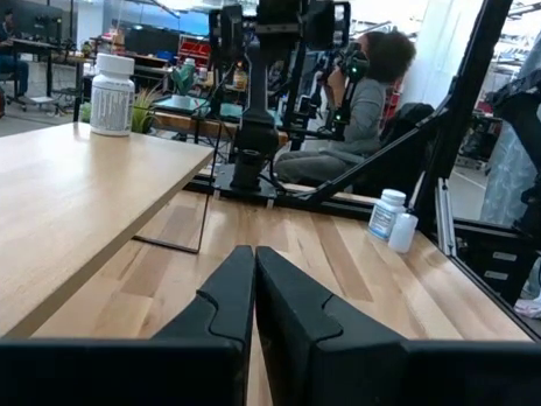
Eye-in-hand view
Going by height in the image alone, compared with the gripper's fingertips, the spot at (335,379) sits lower.
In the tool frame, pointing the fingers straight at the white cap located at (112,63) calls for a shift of 142 mm left and 55 mm up.
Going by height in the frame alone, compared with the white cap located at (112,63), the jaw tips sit lower.
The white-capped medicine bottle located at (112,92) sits 389 mm from the gripper's fingertips.
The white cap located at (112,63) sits 395 mm from the gripper's fingertips.
